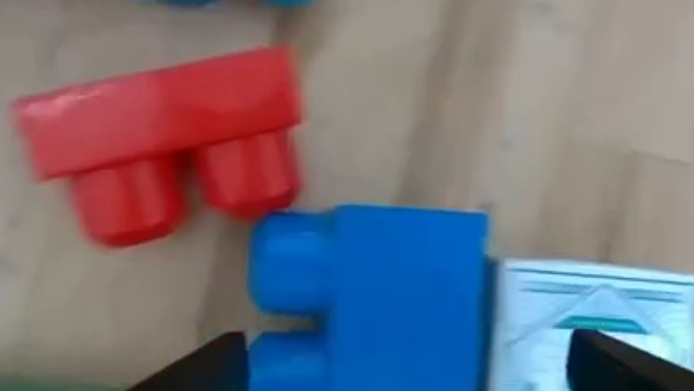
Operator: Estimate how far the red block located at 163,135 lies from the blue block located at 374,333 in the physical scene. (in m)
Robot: 0.073
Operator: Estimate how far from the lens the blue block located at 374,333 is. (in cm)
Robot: 14.8
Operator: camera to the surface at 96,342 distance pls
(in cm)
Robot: 16.6
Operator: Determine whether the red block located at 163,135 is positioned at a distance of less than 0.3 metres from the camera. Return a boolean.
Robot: true
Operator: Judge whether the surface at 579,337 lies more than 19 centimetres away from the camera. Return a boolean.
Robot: false
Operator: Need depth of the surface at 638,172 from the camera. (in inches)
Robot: 7.7
